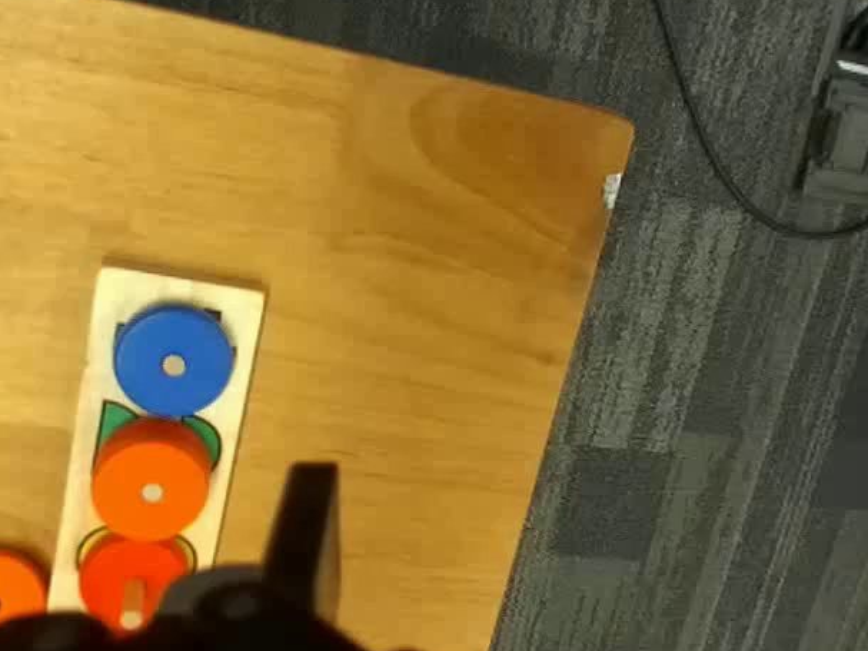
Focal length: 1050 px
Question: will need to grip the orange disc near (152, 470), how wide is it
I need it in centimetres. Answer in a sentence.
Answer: Width-wise, the orange disc near (152, 470) comes in at 3.6 cm.

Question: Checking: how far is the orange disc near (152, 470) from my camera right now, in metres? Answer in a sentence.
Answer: The distance from the camera to the orange disc near (152, 470) is 0.340 m.

